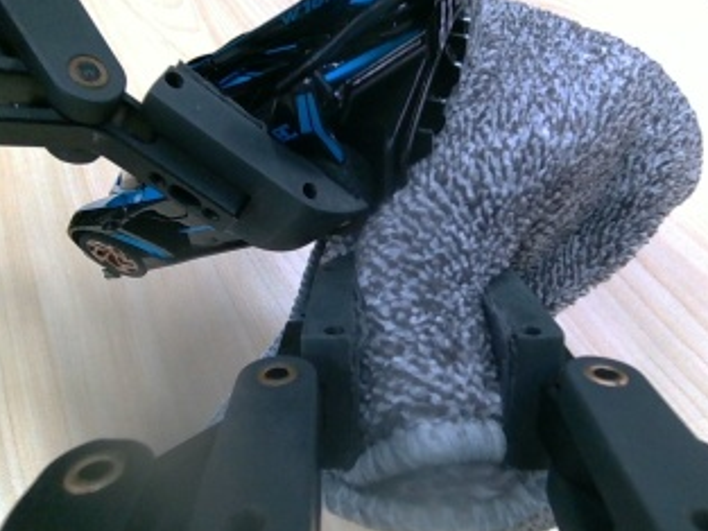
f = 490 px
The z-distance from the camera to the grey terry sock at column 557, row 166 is 90 mm.
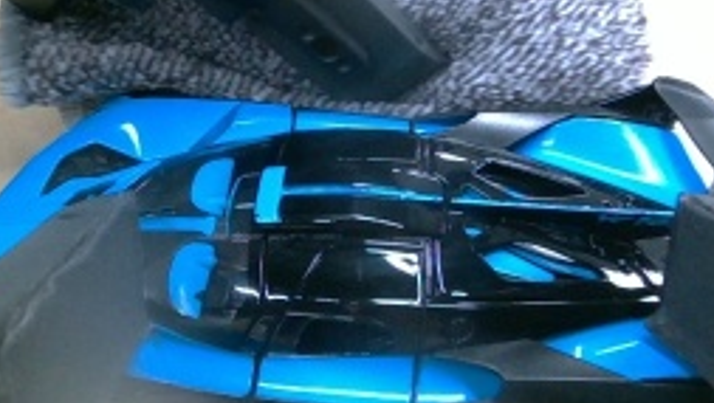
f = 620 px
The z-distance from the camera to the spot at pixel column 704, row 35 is 186 mm.
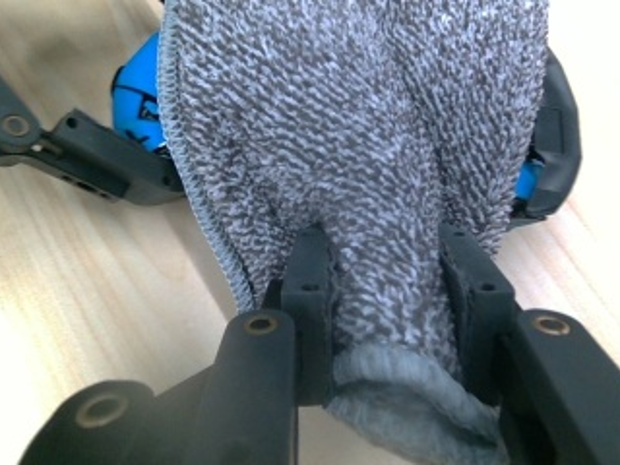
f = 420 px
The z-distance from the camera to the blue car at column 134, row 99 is 140 mm.
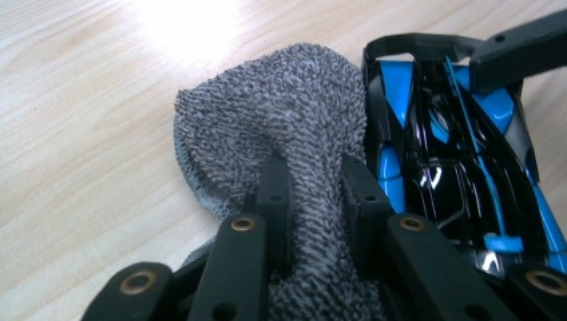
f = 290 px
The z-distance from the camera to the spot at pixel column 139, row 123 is 140 mm.
